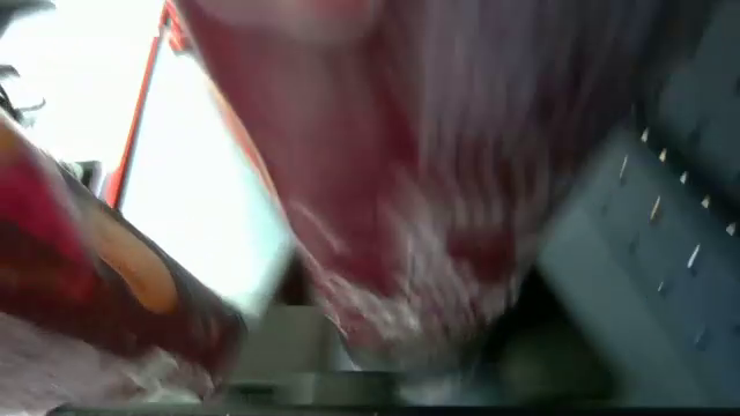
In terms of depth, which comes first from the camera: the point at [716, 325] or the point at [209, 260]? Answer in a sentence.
Between the point at [716, 325] and the point at [209, 260], the one that comes first in depth is the point at [716, 325].
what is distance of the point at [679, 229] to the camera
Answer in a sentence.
The range from the camera to the point at [679, 229] is 15.9 cm.
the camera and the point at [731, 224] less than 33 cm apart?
Yep
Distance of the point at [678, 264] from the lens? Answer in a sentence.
Seen from the camera, the point at [678, 264] lies at a depth of 16.1 cm.
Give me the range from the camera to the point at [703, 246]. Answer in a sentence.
From where the picture was taken, the point at [703, 246] is about 15.0 cm away.
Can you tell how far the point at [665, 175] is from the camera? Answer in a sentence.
Measured from the camera, the point at [665, 175] is 16.4 cm away.
